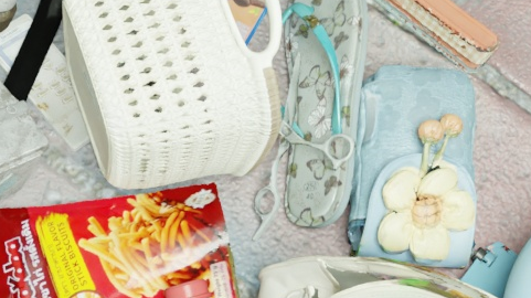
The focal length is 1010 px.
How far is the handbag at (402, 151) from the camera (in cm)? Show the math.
Opposite edges: (428, 67), (407, 262)
True size ~ 17.5 cm
Size in pixels = sqrt((428 - 407)**2 + (262 - 67)**2) = 196 px
Depth = focal length * true size / size in pixels = 1010 * 17.5 / 196 = 90.2 cm
